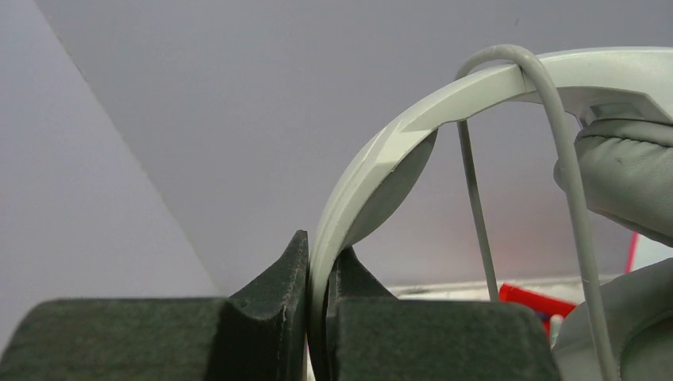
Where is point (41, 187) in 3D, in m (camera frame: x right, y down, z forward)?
(-0.348, -0.008, 0.396)

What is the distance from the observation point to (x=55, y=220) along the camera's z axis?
40.8 centimetres

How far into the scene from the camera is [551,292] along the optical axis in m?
0.654

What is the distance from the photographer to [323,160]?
0.549 m

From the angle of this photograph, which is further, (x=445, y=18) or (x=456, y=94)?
(x=445, y=18)

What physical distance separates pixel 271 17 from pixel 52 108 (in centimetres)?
29.4

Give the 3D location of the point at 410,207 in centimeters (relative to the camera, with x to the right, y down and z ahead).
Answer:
(12.3, 2.3, 59.7)

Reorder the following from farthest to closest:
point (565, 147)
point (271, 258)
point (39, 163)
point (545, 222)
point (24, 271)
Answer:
point (271, 258), point (545, 222), point (39, 163), point (24, 271), point (565, 147)

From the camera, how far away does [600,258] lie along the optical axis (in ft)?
2.070

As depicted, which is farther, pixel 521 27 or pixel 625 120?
pixel 521 27

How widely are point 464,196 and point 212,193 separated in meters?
0.434

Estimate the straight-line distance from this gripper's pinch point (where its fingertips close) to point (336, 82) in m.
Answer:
0.361

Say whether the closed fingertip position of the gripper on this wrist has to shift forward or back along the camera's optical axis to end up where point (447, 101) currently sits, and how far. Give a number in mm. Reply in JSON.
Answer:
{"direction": "back", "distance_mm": 54}

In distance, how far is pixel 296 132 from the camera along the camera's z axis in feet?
1.706

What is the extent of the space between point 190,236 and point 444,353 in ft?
2.349

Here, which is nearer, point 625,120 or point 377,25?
point 625,120

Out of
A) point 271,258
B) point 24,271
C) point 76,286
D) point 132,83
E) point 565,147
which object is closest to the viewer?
point 565,147

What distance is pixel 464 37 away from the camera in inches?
16.50

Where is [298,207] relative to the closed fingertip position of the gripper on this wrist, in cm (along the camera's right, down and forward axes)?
(-6.7, 0.4, 46.4)

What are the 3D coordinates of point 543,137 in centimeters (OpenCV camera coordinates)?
(29.7, -8.3, 49.7)

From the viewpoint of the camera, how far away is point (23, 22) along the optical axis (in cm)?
40.0

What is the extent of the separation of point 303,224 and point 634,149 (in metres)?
0.567

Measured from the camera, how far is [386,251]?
0.669m

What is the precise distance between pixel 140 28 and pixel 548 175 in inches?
24.39

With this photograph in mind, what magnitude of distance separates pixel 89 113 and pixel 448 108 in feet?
1.782

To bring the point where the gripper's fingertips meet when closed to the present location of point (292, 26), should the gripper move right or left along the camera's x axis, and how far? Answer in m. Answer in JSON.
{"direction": "left", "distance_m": 0.052}

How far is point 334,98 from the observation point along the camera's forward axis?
0.483 meters
